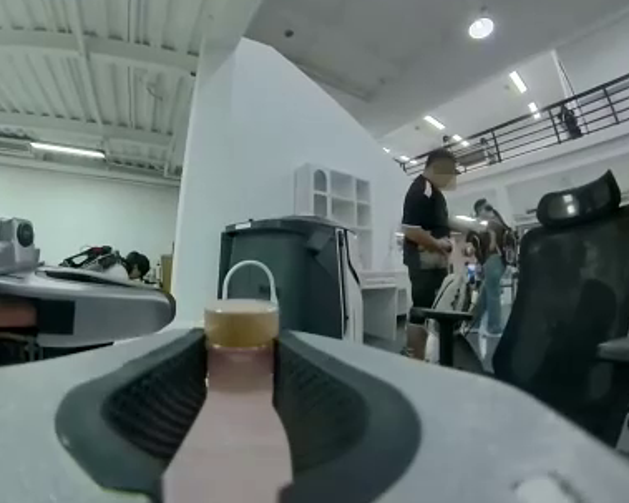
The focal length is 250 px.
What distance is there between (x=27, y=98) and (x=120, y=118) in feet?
4.389

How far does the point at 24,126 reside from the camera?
5.324 feet

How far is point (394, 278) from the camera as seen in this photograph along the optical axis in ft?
10.052

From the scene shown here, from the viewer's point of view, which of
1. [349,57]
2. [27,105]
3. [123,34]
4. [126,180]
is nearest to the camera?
[123,34]

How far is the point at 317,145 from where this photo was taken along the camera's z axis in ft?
9.846

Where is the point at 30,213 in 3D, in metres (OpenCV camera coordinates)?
(-4.793, -0.444, 2.497)

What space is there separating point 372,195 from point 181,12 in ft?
9.832

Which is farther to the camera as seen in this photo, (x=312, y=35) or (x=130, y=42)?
(x=312, y=35)

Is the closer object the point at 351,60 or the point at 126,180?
the point at 126,180

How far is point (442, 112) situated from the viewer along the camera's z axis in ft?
22.439

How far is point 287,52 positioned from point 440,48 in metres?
3.696

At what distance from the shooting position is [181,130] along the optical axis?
8.094ft

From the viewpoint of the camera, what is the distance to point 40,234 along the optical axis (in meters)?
2.655

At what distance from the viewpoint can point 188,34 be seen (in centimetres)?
136.8

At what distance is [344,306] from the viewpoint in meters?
1.355

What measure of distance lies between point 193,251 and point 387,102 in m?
7.725

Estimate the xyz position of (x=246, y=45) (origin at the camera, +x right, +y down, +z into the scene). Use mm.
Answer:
(-689, -2536, 2384)

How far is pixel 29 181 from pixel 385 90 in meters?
9.086

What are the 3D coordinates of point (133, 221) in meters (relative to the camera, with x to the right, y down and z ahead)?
(-3.220, -0.453, 3.699)

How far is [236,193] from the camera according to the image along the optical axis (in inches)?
89.91

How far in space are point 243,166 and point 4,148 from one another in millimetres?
4503

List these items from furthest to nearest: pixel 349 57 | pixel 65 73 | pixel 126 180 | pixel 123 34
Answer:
1. pixel 349 57
2. pixel 126 180
3. pixel 65 73
4. pixel 123 34

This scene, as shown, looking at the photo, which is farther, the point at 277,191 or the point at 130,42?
the point at 277,191
